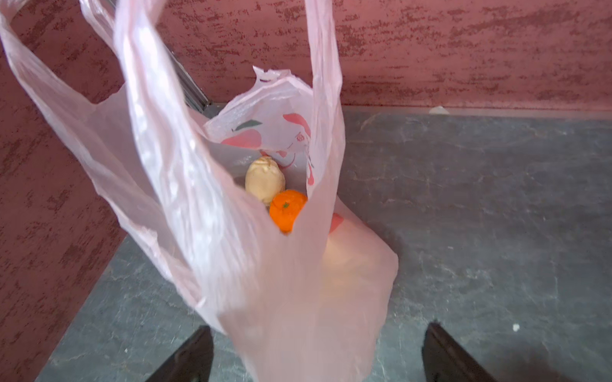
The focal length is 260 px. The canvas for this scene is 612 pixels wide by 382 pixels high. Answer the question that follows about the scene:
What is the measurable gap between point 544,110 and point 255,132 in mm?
418

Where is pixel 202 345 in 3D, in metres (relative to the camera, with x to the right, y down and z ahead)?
(-0.034, 0.048, 0.087)

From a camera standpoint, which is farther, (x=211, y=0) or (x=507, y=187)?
(x=211, y=0)

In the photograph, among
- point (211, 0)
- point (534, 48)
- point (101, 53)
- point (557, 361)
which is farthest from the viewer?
point (101, 53)

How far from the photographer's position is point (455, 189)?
36.1cm

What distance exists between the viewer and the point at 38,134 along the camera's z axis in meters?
0.453

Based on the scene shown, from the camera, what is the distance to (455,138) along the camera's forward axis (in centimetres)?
39.8

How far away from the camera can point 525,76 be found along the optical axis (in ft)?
1.174

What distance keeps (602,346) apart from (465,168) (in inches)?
8.75

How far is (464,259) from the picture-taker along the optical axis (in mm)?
317

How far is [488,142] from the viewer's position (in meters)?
0.377

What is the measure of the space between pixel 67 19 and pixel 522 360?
0.801m

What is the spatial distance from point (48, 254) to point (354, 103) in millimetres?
627

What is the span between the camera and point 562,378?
0.241 m

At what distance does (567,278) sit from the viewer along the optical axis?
27.4 centimetres

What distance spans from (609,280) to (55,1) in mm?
854

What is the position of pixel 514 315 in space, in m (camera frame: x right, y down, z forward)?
(0.228, 0.127, 0.275)

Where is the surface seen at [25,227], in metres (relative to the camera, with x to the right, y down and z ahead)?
(-0.473, 0.058, 0.455)

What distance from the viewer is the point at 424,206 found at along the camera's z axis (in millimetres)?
365

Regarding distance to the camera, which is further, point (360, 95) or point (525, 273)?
point (360, 95)

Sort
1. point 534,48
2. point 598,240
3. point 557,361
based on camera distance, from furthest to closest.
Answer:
point 534,48
point 598,240
point 557,361

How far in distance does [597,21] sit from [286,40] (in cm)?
40.4

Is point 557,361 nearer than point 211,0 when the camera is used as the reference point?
Yes
